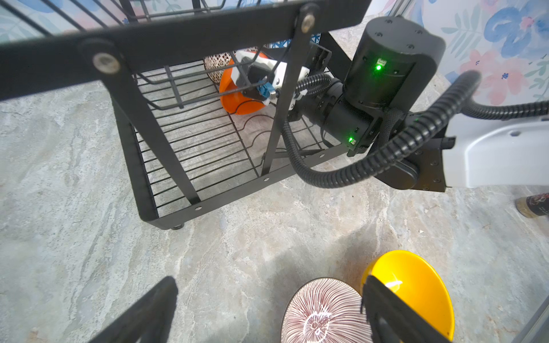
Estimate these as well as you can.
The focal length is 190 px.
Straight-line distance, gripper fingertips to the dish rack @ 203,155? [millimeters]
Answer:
about 273 mm
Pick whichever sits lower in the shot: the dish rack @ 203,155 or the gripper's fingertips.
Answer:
the gripper's fingertips
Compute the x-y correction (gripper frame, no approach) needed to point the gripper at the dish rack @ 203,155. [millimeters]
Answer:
left: 111 mm, down: 31 mm
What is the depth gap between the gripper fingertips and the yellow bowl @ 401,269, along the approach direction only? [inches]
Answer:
about 4.9 in
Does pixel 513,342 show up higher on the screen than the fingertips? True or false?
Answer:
false
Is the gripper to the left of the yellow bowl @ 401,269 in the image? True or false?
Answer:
true
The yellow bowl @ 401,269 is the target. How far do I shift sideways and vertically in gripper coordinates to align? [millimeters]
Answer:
right: 188 mm, down: 146 mm
